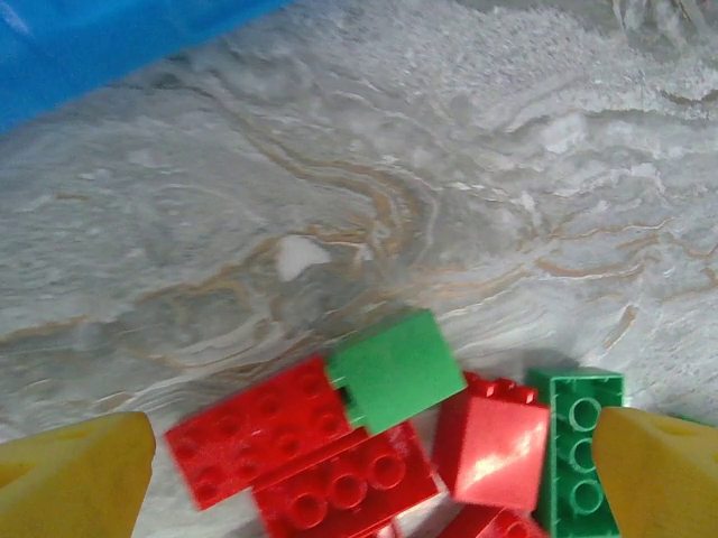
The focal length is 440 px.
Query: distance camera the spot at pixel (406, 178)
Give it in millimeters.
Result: 192
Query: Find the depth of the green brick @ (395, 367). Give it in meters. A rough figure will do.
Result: 0.15
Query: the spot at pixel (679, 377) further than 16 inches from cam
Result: No.
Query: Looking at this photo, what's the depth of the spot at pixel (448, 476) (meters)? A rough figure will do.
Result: 0.17
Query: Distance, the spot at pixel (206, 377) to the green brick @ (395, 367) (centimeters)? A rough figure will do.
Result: 8
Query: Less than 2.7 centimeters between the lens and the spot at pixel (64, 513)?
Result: No.
